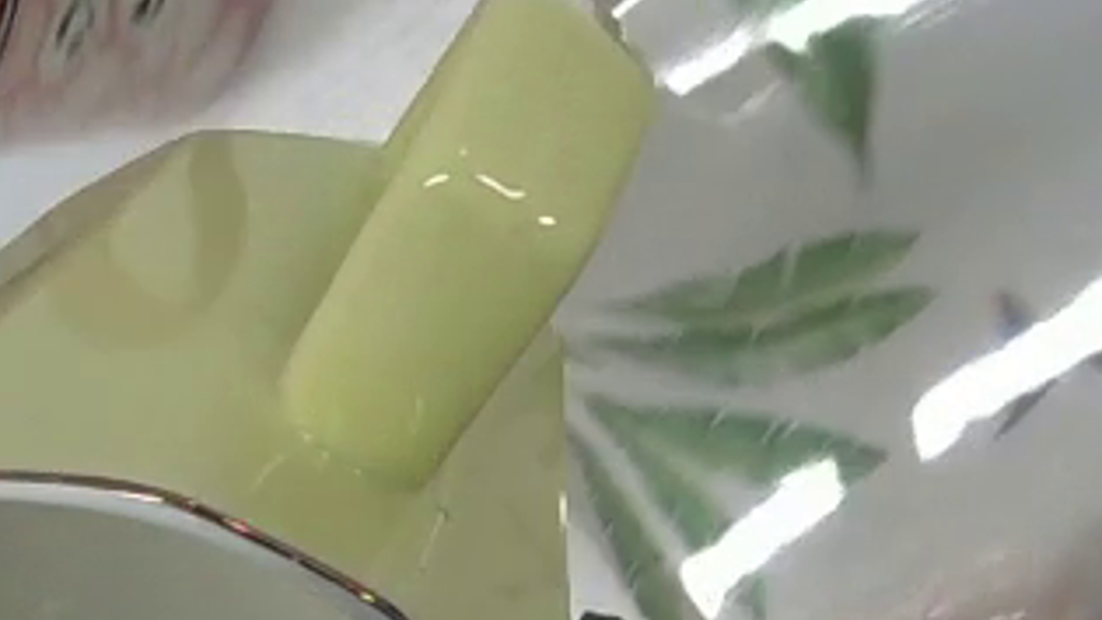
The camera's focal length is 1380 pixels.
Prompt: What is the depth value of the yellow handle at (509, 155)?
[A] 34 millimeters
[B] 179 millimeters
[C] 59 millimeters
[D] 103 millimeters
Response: [D] 103 millimeters

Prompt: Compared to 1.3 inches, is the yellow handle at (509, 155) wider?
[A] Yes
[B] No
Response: [B] No

